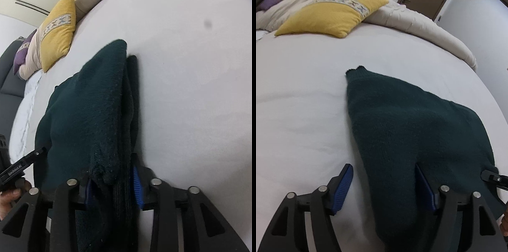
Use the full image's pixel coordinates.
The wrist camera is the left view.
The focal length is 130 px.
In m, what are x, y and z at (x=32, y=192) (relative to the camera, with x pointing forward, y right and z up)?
(0.055, -0.056, -0.042)

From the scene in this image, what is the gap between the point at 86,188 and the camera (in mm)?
73

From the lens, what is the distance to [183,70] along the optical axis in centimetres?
8.9

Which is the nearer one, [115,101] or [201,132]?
[201,132]

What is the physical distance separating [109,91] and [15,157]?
3.503ft

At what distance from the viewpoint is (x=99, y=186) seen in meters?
0.088

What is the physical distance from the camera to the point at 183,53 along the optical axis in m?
0.089

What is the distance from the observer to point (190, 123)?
7.9cm

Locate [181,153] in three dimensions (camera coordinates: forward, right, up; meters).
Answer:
(0.080, 0.038, -0.019)

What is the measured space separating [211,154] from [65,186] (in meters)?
0.093

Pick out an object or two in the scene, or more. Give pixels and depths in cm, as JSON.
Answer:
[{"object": "pillows", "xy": [27, 58], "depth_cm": 74.7}]

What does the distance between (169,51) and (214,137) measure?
8.4 cm

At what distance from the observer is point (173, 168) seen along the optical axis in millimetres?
81

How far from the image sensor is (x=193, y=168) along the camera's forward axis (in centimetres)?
7.2

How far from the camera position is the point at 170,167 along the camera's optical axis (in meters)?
0.083

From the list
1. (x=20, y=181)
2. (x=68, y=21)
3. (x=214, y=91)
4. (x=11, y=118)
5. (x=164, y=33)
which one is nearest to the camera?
(x=214, y=91)

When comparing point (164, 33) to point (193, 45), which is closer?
point (193, 45)

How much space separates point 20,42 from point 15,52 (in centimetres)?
27.5
